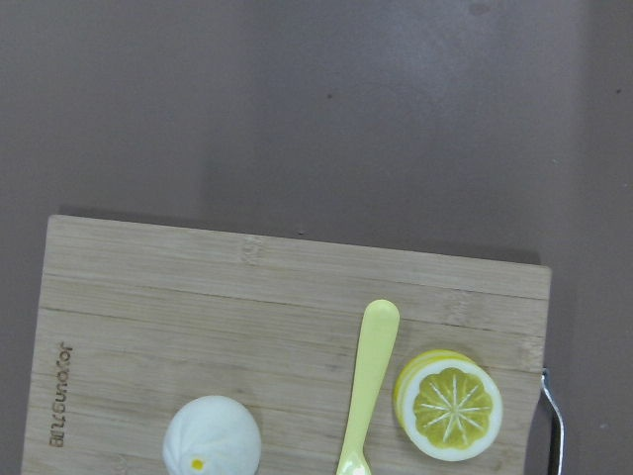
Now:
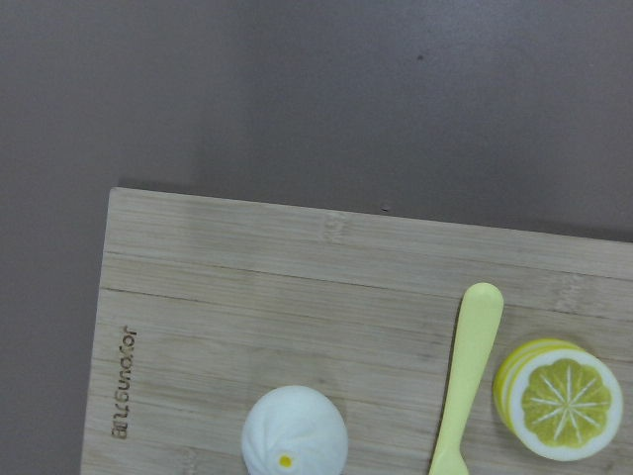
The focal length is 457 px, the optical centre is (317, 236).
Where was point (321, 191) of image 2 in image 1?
[242, 216]
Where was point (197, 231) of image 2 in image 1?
[127, 254]
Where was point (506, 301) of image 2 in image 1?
[404, 316]
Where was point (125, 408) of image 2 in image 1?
[61, 418]
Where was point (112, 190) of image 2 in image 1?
[50, 217]
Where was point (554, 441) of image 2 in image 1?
[443, 443]
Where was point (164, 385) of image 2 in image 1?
[97, 397]
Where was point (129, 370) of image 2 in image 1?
[65, 383]
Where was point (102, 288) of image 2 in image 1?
[41, 307]
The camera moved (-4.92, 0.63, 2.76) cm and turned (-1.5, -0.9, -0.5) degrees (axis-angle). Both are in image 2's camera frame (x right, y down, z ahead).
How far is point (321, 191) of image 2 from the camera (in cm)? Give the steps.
In image 1: (242, 216)
Lens distortion: small
Without the rotation = (242, 216) rotated by (1.5, 0.9, 0.5) degrees = (249, 203)
Parallax in x = 249 - 321 = -72 px
Pixels from centre = 249 - 317 = -68 px
Depth = (focal length · move right - pixels from centre · move ahead) / parallax = (457 · (-4.92) - (-68) · 2.76) / (-72) = (-2248.44 - (-187.68)) / (-72) = -2060.76 / (-72) = 28.6 cm
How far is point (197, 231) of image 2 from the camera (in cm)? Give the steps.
In image 1: (127, 254)
Lens distortion: small
Without the rotation = (127, 254) rotated by (1.5, 0.9, 0.5) degrees = (135, 240)
Parallax in x = 135 - 197 = -62 px
Pixels from centre = 135 - 317 = -182 px
Depth = (focal length · move right - pixels from centre · move ahead) / parallax = (457 · (-4.92) - (-182) · 2.76) / (-62) = (-2248.44 - (-502.32)) / (-62) = -1746.12 / (-62) = 28.2 cm
